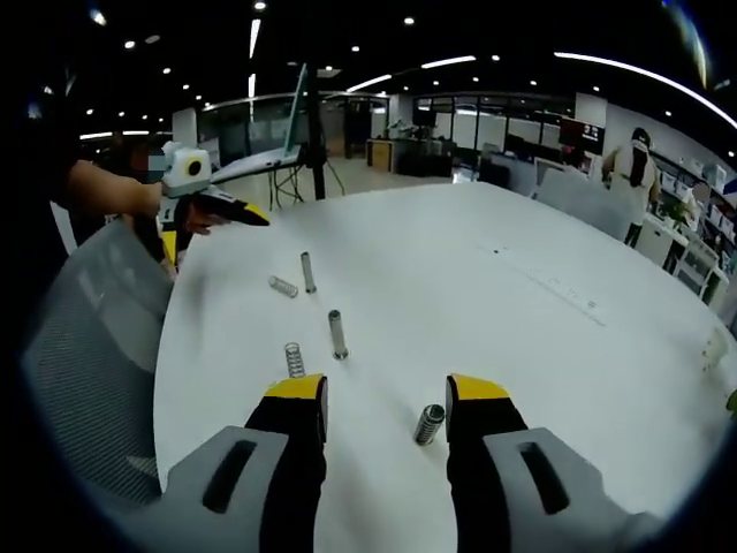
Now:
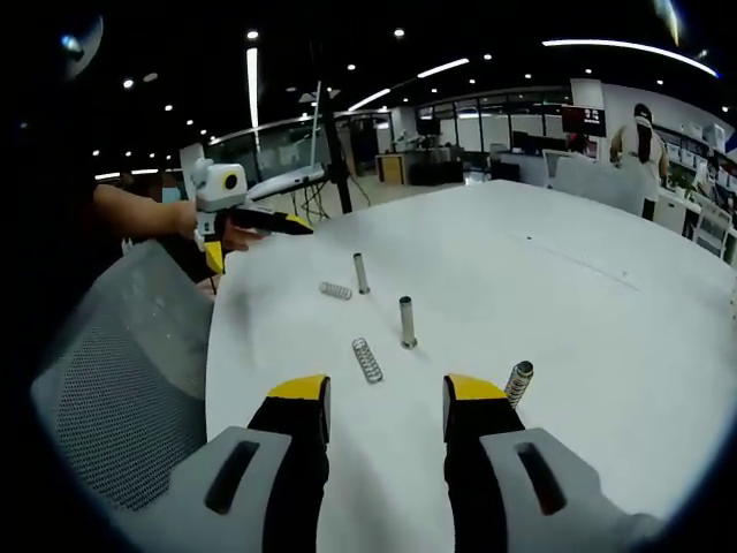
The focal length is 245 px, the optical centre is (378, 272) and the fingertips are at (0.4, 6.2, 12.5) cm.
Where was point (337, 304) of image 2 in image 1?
[283, 301]
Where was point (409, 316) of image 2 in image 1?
[338, 330]
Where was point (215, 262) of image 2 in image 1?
[169, 251]
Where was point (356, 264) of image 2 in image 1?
[303, 263]
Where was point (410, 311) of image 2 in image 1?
[339, 325]
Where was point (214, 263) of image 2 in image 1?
[168, 252]
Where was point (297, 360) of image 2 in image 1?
[239, 354]
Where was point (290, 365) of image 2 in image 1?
[233, 359]
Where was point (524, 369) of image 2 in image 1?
[433, 414]
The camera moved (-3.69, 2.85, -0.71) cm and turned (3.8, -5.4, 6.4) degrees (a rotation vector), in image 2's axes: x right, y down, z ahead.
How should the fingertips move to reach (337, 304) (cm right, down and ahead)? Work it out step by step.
In image 1: (283, 301)
Lens distortion: too large to triangulate
Estimated depth ≈ 32.9 cm
Right of the camera = (x - centre x) × depth / focal length = (337 - 378) × 32.9 / 245 = -5.5 cm
Down from the camera = (y - centre y) × depth / focal length = (304 - 272) × 32.9 / 245 = 4.3 cm
Offset = (right, down, depth) - fingertips = (-5.5, 4.3, 32.9) - (0.4, 6.2, 12.5) = (-5.9, -1.9, 20.4) cm
Between the fingers? no
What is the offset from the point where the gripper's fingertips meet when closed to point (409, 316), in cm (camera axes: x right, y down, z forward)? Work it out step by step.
In image 1: (338, 330)
Lens distortion: small
Corrected for the turn = (338, 330) rotated by (-3.8, 5.4, -6.4) degrees = (369, 350)
Parallax in x = 369 - 409 = -40 px
Pixels from centre = 369 - 378 = -9 px
Depth = (focal length × move right - pixels from centre × move ahead) / parallax = (245 × (-3.69) - (-9) × (-0.71)) / (-40) = (-904.05 - 6.39) / (-40) = -910.44 / (-40) = 22.8 cm
Right of the camera = (x - centre x) × depth / focal length = (409 - 378) × 22.8 / 245 = 2.9 cm
Down from the camera = (y - centre y) × depth / focal length = (316 - 272) × 22.8 / 245 = 4.1 cm
Offset = (right, down, depth) - fingertips = (2.9, 4.1, 22.8) - (0.4, 6.2, 12.5) = (2.5, -2.1, 10.3) cm
Between the fingers? no
